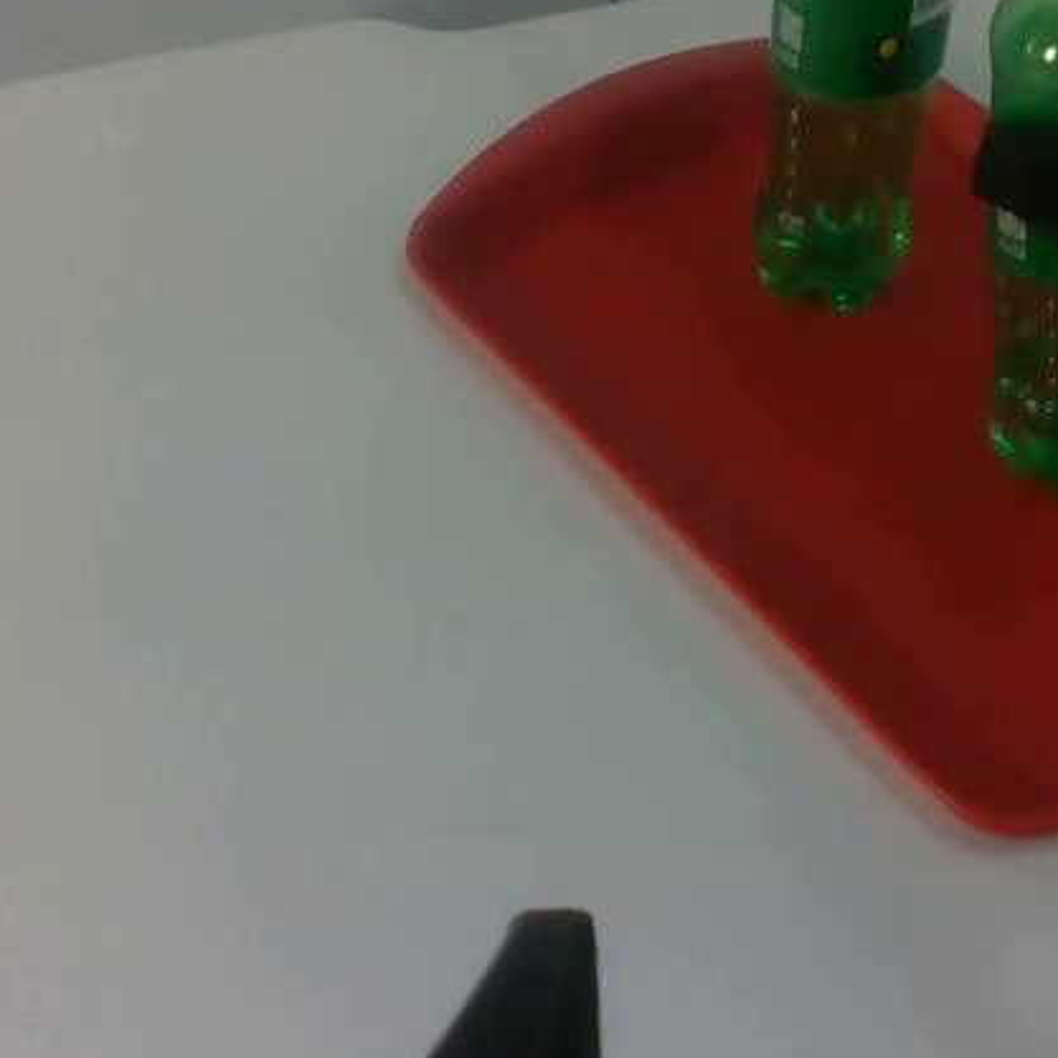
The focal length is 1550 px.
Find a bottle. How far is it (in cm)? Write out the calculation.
Position in the image: (863, 16)
Edges: (771, 119), (920, 132)
Size in pixels = sqrt((920 - 771)**2 + (132 - 119)**2) = 150 px
Physical size ~ 5.3 cm
Distance from the camera = focal length * physical size / size in pixels = 1550 * 5.3 / 150 = 54.8 cm
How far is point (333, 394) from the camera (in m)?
0.57
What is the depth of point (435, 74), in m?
0.71
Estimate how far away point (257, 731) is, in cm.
47.4
